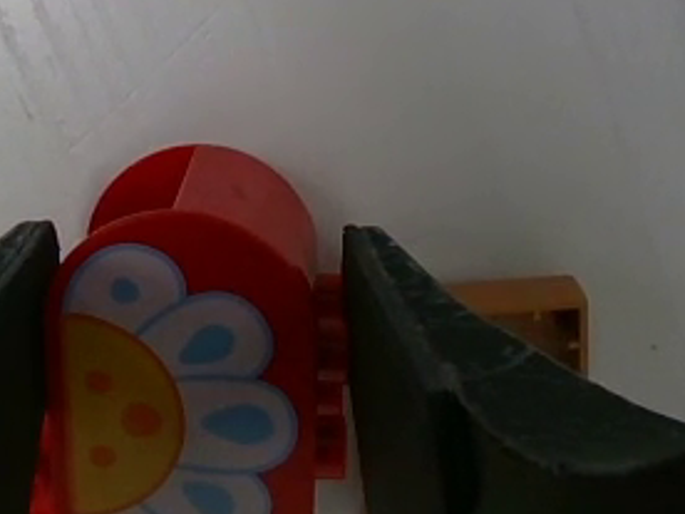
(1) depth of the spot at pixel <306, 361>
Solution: 0.132 m.
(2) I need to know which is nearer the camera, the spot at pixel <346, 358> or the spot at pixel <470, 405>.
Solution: The spot at pixel <470, 405>.
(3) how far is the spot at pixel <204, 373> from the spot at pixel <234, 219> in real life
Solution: 0.022 m.
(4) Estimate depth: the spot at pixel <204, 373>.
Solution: 0.133 m.
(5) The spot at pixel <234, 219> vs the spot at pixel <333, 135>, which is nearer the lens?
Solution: The spot at pixel <234, 219>.
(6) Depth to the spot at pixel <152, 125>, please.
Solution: 0.151 m.
